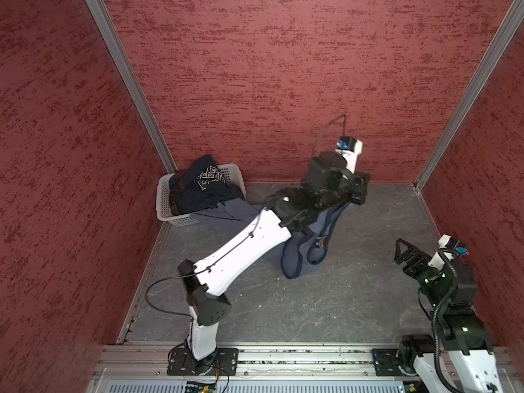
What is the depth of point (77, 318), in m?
0.675
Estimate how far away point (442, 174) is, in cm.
110.5
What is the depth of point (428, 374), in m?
0.604
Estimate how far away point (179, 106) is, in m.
0.966
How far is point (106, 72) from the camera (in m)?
0.784
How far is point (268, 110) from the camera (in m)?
0.967
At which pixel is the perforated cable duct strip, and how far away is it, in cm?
(116, 390), 70.8 cm
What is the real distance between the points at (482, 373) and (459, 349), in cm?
4.7
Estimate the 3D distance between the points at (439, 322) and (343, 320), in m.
0.363
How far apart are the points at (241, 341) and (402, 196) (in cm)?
93.2
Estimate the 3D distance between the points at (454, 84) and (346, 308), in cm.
88.6
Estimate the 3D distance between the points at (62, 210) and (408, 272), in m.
0.887
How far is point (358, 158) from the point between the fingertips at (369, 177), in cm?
10.3
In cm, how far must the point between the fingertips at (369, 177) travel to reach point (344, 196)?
13.7
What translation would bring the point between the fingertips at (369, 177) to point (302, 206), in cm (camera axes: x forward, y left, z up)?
-17.2, 18.0, -7.6
